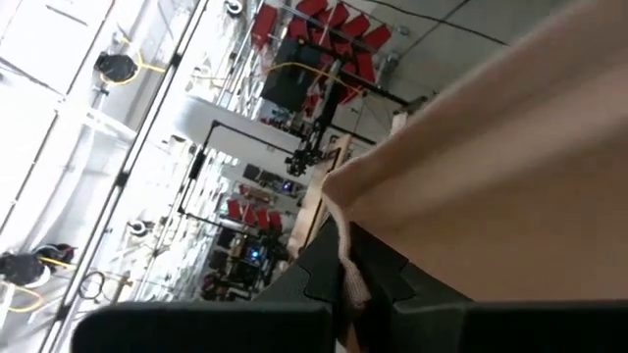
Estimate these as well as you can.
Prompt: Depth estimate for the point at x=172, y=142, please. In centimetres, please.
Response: 361 centimeters, roughly.

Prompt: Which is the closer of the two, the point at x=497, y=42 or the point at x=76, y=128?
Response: Going with the point at x=497, y=42.

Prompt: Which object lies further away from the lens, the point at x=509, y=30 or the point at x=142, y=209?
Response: I think the point at x=142, y=209.

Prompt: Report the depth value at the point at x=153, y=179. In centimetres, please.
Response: 359 centimeters from the camera.

